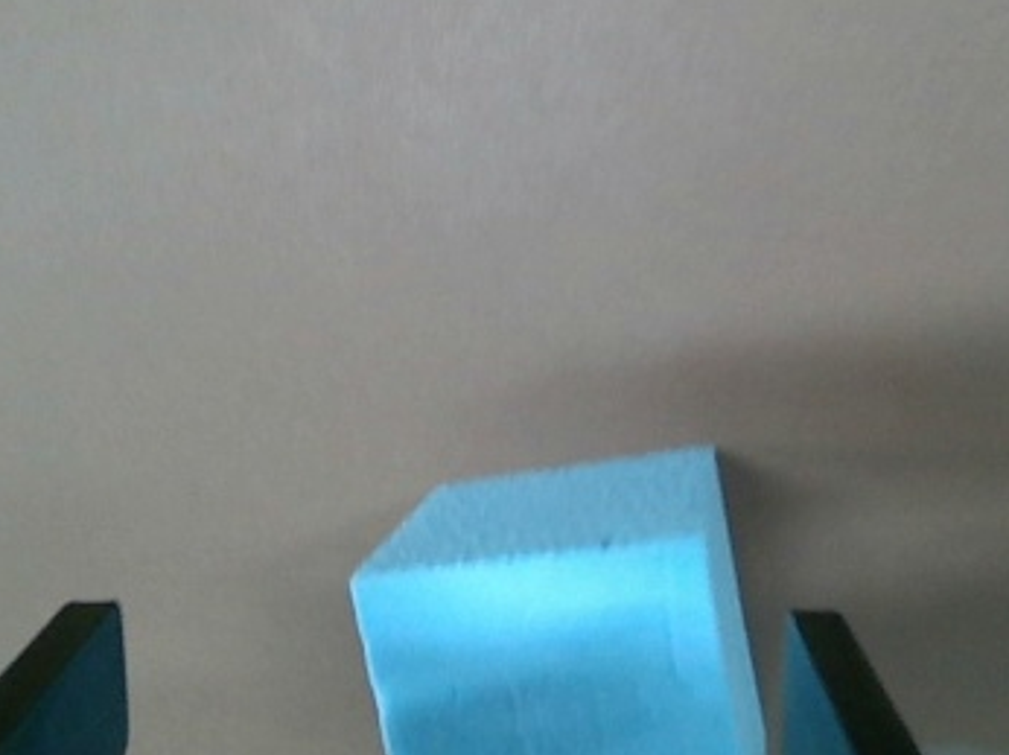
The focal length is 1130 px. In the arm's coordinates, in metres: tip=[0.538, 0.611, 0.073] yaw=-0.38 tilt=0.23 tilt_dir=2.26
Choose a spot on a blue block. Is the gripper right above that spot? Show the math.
Blue block: pixel (561, 701)
Where the gripper would land: (473, 620)
Offset right in the image ≈ 0.013 m
Offset up in the image ≈ -0.011 m
Image right, in the arm's axes = (cos(yaw), sin(yaw)) = (cos(-0.38), sin(-0.38)) = (0.929, -0.371)
Image up, in the arm's axes = (-sin(yaw), cos(yaw)) = (0.371, 0.929)
Move = offset right × image right + offset up × image up = 0.013 × (0.929, -0.371) + (-0.011) × (0.371, 0.929) = (0.008, -0.015) m
Target = tip + move = (0.538, 0.611) + (0.008, -0.015) = (0.546, 0.596) m
Length of the move = √(0.008² + (-0.015)²) = 0.017 m
Lined up (within 0.02 m)? 0.017 < 0.02, so yes
